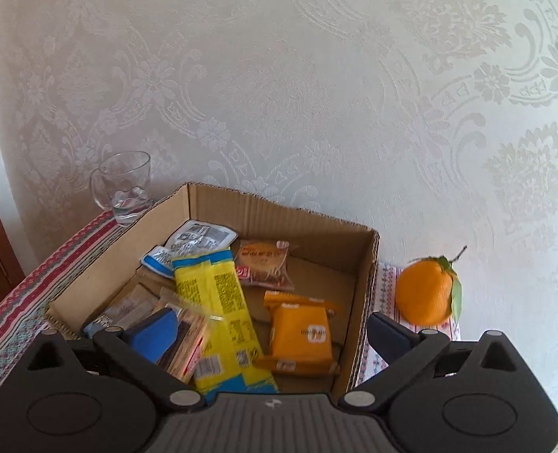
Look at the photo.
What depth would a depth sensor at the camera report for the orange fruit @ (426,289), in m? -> 0.288
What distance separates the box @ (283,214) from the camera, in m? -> 0.348
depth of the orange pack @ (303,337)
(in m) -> 0.231
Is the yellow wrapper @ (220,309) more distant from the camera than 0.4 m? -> nope
